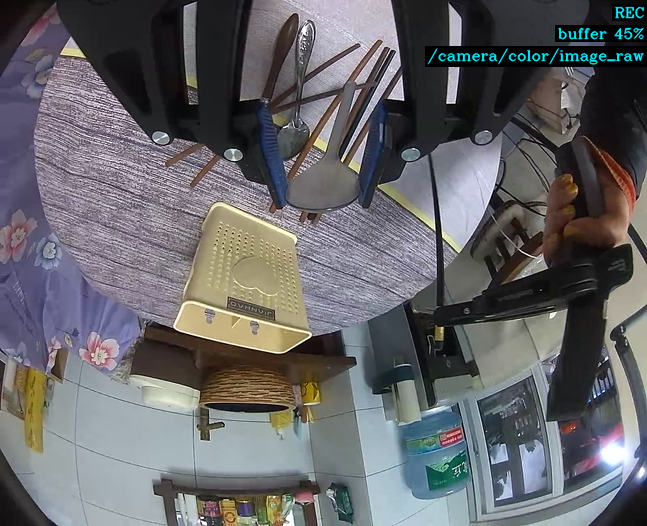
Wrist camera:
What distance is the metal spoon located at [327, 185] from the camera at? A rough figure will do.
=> About 12 cm.
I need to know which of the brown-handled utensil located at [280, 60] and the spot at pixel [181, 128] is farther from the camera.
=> The brown-handled utensil located at [280, 60].
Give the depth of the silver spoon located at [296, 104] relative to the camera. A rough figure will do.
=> About 21 cm.
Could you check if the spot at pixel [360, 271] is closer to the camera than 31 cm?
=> No.
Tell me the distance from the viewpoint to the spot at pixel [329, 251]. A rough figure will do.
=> About 40 cm.
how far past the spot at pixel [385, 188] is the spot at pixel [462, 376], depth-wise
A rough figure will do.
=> About 57 cm.
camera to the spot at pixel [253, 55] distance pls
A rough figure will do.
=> About 17 cm.
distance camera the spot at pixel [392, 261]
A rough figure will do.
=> About 44 cm.
